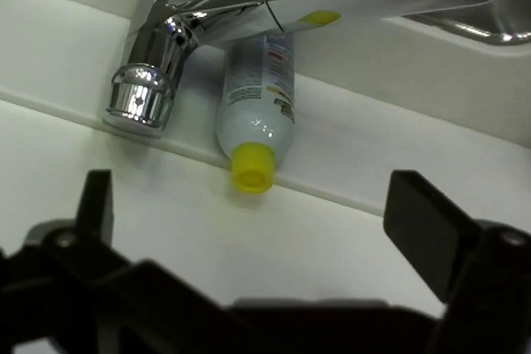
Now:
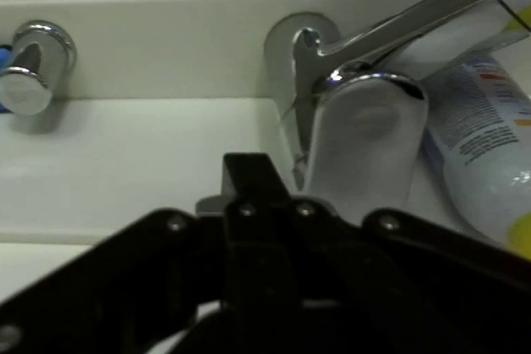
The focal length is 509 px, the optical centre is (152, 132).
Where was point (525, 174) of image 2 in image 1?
[258, 121]
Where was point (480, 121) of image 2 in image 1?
[249, 80]
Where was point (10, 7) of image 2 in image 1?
out of view
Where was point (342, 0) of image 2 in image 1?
out of view
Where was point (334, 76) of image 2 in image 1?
[169, 21]
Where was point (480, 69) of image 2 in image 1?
[271, 48]
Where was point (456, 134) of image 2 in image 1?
[234, 84]
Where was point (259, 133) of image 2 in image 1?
[120, 46]
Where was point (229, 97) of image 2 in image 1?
[110, 12]
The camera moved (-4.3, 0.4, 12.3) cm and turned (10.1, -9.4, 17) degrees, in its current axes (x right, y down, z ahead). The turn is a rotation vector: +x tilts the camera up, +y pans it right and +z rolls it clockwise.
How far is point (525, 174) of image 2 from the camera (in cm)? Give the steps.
Match in image 1: (258, 121)
Lens distortion: small
Corrected for the turn = (258, 121) rotated by (-10.1, 9.4, -17) degrees = (354, 167)
Shift in x = 354 − 525 = -171 px
Pixels from centre = 354 − 152 = 202 px
Depth = (focal length × move right − pixels from centre × move ahead) / shift = (509 × (-4.3) − 202 × 12.3) / (-171) = (-2188.7 − 2484.6) / (-171) = -4673.3 / (-171) = 27.3 cm
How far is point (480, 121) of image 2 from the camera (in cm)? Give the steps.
Match in image 1: (249, 80)
Lens distortion: small
Corrected for the turn = (249, 80) rotated by (-10.1, 9.4, -17) degrees = (330, 129)
Shift in x = 330 − 480 = -150 px
Pixels from centre = 330 − 152 = 178 px
Depth = (focal length × move right − pixels from centre × move ahead) / shift = (509 × (-4.3) − 178 × 12.3) / (-150) = (-2188.7 − 2189.4) / (-150) = -4378.1 / (-150) = 29.2 cm
